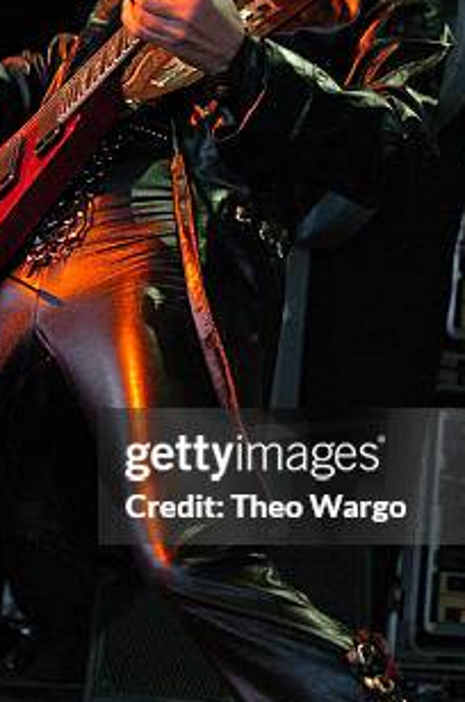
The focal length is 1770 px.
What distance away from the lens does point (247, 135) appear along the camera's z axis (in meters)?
2.18

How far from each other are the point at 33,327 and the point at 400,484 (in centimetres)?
404

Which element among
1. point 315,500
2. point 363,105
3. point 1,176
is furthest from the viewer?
point 315,500

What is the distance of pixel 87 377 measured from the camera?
2.44m

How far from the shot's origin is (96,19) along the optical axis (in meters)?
2.75

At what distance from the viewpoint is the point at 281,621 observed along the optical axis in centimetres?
225

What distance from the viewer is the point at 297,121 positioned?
85.3 inches

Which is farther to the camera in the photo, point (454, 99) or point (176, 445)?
point (454, 99)

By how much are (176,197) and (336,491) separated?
3.54 m

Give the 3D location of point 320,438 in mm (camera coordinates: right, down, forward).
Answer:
(283, 282, 5739)

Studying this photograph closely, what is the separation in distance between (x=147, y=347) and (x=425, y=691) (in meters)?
3.49

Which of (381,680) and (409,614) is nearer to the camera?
(381,680)

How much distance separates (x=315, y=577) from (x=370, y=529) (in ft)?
3.26

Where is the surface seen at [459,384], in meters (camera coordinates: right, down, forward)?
(0.83, 0.12, 6.52)

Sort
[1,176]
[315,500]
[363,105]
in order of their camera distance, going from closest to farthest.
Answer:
[363,105] → [1,176] → [315,500]

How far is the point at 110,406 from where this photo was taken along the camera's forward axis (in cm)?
241

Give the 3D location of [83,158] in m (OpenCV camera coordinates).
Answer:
(-0.21, -0.28, 2.53)

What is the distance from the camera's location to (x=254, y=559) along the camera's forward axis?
233 centimetres

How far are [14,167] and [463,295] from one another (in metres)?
4.06

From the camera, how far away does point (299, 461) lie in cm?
458

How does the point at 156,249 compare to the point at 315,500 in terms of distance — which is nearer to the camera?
the point at 156,249

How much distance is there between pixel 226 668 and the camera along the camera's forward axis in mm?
2275

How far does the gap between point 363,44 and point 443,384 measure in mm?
4152
